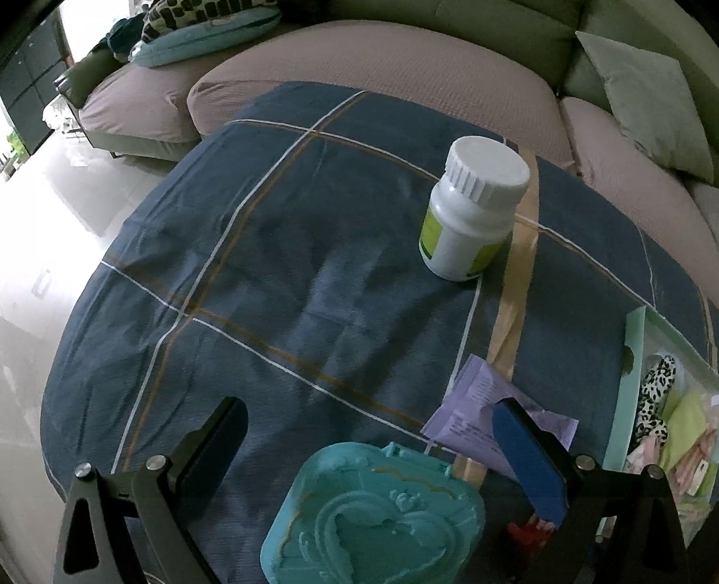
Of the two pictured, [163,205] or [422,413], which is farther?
[163,205]

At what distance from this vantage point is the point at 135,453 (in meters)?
0.14

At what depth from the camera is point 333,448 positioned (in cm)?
10.2

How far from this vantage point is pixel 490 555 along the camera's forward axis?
12.6 cm

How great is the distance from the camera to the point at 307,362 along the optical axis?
18.2cm

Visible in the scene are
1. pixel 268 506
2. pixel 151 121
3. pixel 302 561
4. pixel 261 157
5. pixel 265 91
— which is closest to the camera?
pixel 302 561

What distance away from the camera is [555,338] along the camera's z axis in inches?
7.74

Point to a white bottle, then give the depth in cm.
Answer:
(471,217), 16.1 cm

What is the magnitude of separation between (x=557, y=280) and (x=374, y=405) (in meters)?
0.19

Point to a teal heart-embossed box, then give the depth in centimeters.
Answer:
(374, 525), 8.1 centimeters

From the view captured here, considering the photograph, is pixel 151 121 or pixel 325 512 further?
pixel 151 121

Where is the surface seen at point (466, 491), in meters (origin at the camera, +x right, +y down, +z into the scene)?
(0.042, 0.078, 0.091)

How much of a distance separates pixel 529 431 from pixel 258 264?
20.0 cm

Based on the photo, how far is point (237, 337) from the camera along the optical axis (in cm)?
18.7

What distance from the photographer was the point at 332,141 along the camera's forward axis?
0.880ft

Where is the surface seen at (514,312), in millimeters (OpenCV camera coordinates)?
(120, 14, 206)

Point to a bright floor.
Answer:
(43,226)

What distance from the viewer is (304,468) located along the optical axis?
9.7 centimetres

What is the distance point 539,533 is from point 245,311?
260 millimetres

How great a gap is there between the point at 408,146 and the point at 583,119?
584 mm
